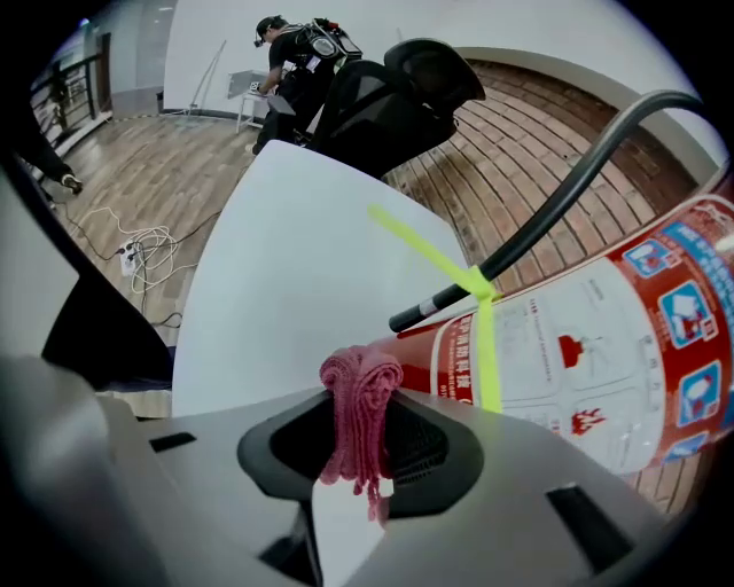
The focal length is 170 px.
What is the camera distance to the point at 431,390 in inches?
3.57

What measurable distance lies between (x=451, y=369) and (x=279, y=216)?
0.263m

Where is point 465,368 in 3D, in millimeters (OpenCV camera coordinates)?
(54, 34, 80)

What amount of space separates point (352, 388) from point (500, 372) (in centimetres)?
7.3

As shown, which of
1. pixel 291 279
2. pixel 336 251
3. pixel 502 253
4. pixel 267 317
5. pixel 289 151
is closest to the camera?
pixel 502 253

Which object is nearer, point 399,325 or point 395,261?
point 399,325

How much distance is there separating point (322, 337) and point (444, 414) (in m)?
0.152

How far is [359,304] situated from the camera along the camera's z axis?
233 mm

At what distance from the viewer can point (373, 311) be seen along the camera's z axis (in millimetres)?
241

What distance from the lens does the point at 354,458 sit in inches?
3.05

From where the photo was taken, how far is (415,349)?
122mm

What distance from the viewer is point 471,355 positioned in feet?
0.265

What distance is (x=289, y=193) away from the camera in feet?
0.783

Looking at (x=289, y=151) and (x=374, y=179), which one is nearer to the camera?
(x=289, y=151)

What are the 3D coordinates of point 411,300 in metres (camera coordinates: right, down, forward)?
(0.084, -0.004, 0.289)

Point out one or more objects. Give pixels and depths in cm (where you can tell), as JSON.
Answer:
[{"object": "bunched pink cloth", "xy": [359, 397], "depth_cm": 8.3}, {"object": "hose", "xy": [551, 217]}, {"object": "person", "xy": [293, 47]}, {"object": "yellow-green tie", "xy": [476, 294]}]

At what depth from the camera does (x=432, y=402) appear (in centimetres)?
7.3

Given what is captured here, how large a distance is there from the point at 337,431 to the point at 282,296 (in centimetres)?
14.7
